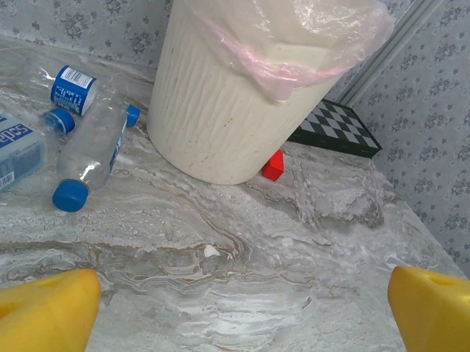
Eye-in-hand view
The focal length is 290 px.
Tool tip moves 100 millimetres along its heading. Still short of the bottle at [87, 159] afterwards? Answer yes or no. Yes.
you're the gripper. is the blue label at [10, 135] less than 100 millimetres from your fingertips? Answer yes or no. No.
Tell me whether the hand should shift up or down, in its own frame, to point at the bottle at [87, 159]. Down.
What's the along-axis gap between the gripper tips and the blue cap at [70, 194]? 184 millimetres.
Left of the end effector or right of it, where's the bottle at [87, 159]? Left.
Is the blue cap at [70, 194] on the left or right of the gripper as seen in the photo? Left.
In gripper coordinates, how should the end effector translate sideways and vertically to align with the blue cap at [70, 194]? 174 millimetres to the left, 70 millimetres down.
